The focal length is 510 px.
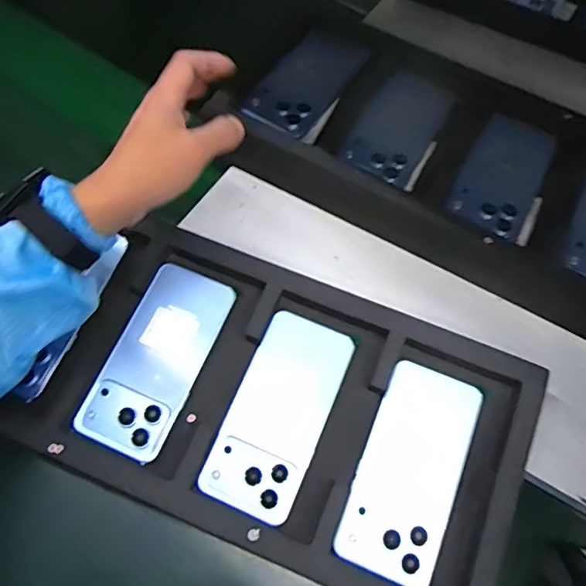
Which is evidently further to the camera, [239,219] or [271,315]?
[239,219]

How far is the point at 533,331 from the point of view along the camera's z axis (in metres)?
0.480

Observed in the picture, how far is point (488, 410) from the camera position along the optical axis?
1.376 ft

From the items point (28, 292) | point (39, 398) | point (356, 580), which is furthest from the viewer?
point (39, 398)

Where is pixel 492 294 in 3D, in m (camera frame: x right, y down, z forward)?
(0.196, 0.002, 0.502)

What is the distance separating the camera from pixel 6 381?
367 millimetres

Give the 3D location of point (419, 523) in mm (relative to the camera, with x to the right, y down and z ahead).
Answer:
(98, 178, 395)

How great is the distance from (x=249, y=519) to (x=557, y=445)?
268 mm

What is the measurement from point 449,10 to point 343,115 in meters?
0.312

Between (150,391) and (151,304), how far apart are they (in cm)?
7.6

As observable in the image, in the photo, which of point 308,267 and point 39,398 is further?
point 308,267

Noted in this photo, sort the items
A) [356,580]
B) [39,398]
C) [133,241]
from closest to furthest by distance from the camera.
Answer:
[356,580]
[39,398]
[133,241]

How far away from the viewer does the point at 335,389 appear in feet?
1.391

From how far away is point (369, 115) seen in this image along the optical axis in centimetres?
52.4

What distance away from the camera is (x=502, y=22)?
2.252 ft

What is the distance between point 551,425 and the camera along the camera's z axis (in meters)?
0.444

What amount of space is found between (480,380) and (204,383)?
231mm

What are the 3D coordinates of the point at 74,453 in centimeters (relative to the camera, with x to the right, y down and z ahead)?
(-17.0, 12.5, 39.9)

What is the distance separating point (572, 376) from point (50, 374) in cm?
45.5

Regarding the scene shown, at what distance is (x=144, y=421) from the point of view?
41.4cm

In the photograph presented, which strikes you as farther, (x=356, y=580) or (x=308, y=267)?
(x=308, y=267)

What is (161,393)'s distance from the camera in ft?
1.395

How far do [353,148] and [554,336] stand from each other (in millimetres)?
261
